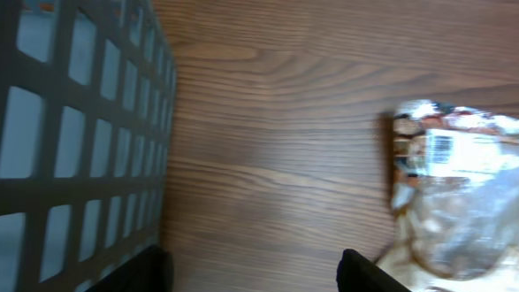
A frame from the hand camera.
What distance along the pointing axis separates the jaws from the white barcode label at (462, 153)? Use a full sentence.

For the fingertips to be even with the white barcode label at (462, 153), the arm must advance 14.0 centimetres.

Sideways adjustment for the white barcode label at (462, 153)? Use a full sentence.

The TCP must translate sideways to align with the white barcode label at (462, 153), by 17.1 centimetres to the right.

